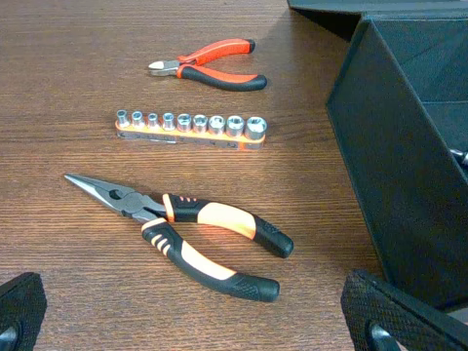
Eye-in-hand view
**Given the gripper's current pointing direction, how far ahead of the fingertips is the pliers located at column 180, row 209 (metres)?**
0.109 metres from the fingertips.

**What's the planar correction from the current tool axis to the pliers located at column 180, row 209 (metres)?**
Move the gripper 0.009 metres to the left and 0.040 metres down.

